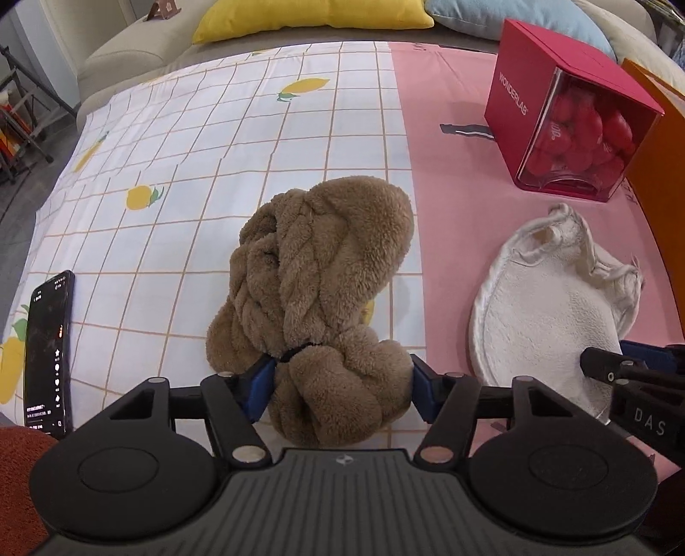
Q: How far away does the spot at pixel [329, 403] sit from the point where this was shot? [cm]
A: 11.4 cm
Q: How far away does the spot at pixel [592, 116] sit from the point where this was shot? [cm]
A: 15.6 cm
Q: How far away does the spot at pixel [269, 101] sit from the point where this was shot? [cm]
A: 30.9 cm
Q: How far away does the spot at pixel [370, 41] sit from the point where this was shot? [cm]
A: 40.2 cm
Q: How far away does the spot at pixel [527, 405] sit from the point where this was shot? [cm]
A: 7.4 cm
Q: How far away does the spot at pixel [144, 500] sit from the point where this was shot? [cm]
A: 4.0 cm
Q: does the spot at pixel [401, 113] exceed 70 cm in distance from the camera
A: No
